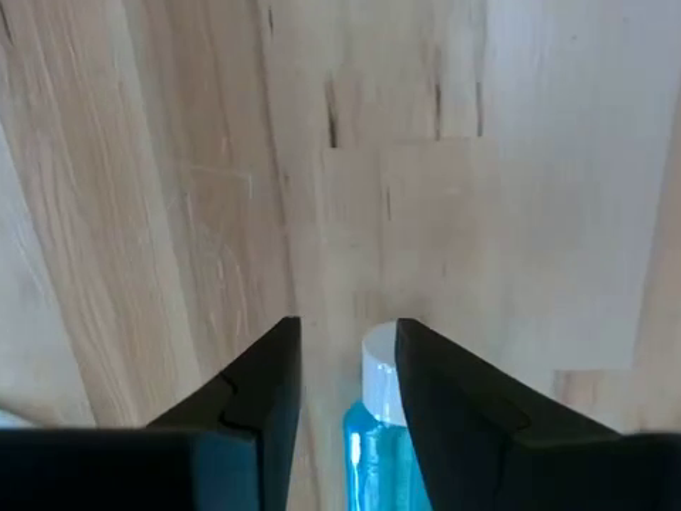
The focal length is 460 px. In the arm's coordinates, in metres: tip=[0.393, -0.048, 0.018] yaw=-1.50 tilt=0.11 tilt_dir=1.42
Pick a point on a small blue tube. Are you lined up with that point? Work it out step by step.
Small blue tube: at (375, 405)
Where the gripper would land: (352, 290)
Gap right in the image ≈ 0.009 m
Gap up in the image ≈ -0.032 m
Image right, in the arm's axes = (cos(yaw), sin(yaw)) = (cos(-1.50), sin(-1.50)) = (0.071, -0.997)
Image up, in the arm's axes = (-sin(yaw), cos(yaw)) = (0.997, 0.071)
Move = gap right × image right + gap up × image up = 0.009 × (0.071, -0.997) + (-0.032) × (0.997, 0.071) = (-0.031, -0.011) m
Goal = tip + move = (0.393, -0.048) + (-0.031, -0.011) = (0.362, -0.059) m
Distance to move = √((-0.031)² + (-0.011)²) = 0.033 m
Lined up (within 0.02 m)? 0.033 ≥ 0.02, so no
